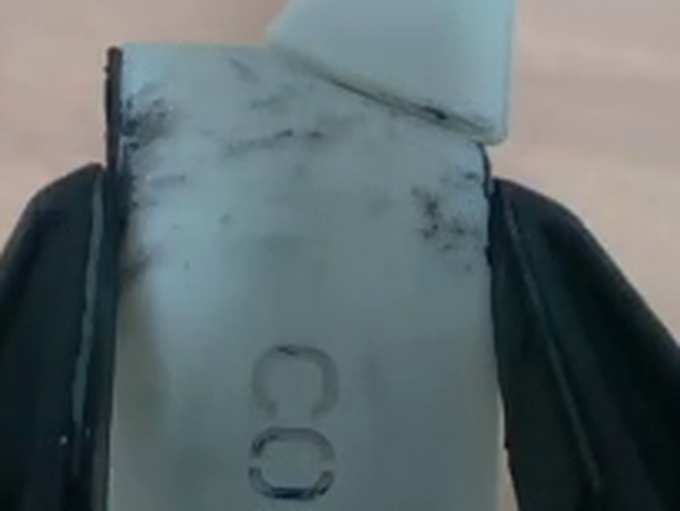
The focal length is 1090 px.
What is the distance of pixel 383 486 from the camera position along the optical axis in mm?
117

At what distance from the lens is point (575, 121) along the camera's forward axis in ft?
1.59

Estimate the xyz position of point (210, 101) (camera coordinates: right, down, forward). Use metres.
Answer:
(-0.015, -0.018, 0.126)

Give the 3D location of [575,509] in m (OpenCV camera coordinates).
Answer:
(0.020, 0.021, 0.095)

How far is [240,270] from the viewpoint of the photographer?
0.395 ft

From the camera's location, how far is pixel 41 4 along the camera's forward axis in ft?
1.66

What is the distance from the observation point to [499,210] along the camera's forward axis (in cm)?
12.7

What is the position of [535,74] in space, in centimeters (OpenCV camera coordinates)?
(8.6, -8.1, 49.7)

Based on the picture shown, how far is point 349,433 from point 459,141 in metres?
0.04

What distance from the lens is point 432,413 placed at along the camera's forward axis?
0.391ft

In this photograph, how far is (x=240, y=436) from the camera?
11.6cm

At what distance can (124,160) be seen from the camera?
12.4 cm

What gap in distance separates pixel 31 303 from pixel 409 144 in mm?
47

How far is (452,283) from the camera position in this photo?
12.4cm
